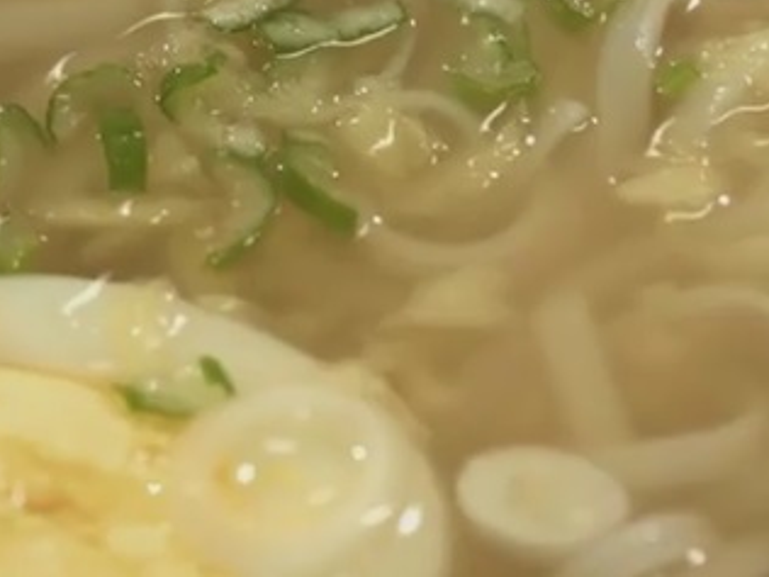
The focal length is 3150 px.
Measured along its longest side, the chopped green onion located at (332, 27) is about 1.4 centimetres.
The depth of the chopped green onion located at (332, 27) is 30.2 centimetres.
